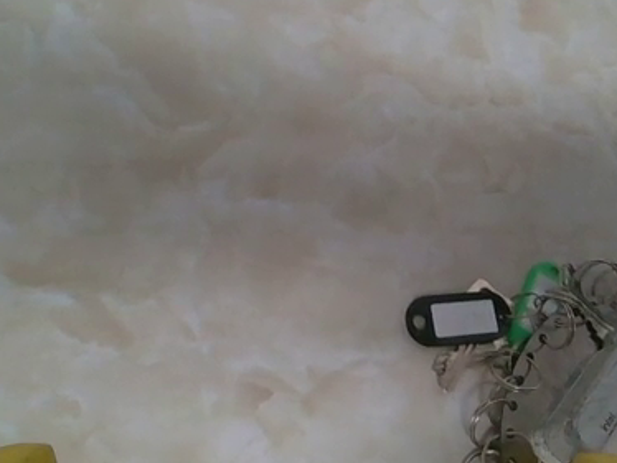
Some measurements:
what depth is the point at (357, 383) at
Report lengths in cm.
It's 25.8 centimeters away.

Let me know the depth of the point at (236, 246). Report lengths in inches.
Looks like 10.1 inches.

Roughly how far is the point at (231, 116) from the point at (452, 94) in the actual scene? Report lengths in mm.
108 millimeters or so.

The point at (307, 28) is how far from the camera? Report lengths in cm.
The point at (307, 28) sits about 29.1 centimeters away.

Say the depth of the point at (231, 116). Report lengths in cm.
27.0 centimeters, roughly.

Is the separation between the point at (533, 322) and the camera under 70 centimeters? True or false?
True.

